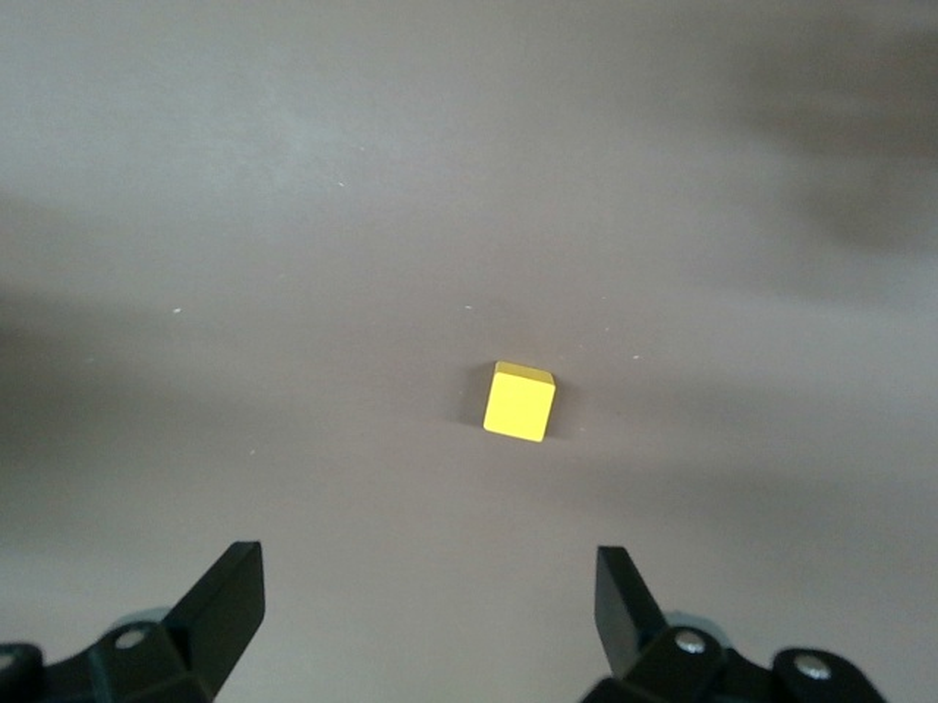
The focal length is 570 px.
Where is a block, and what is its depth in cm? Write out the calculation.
Location: (522, 388)
Edge pixels: (490, 395), (550, 408)
Apparent span = sqrt((550 - 490)**2 + (408 - 395)**2) = 61 px
Physical span ~ 5.0 cm
Depth = focal length * physical span / apparent span = 570 * 5.0 / 61 = 46.7 cm
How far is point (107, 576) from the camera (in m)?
0.569
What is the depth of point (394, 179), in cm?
47.0
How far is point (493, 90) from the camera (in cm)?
45.1
